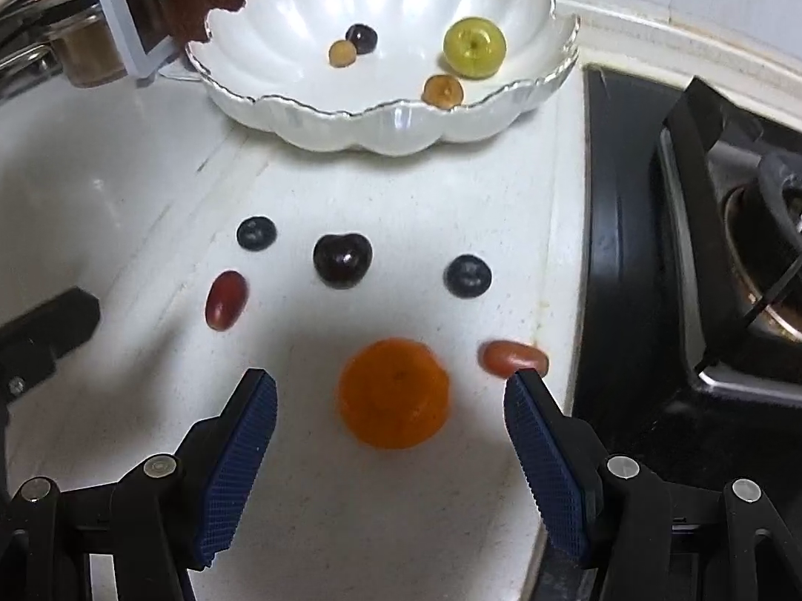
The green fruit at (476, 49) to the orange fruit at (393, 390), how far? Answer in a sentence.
The actual distance between the green fruit at (476, 49) and the orange fruit at (393, 390) is close to 25.5 centimeters.
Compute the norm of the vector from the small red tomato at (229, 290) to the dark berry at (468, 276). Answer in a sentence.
The direct distance between the small red tomato at (229, 290) and the dark berry at (468, 276) works out to 11.7 centimeters.
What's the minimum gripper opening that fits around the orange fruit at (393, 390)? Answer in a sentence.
The orange fruit at (393, 390) measures 4.2 centimeters across.
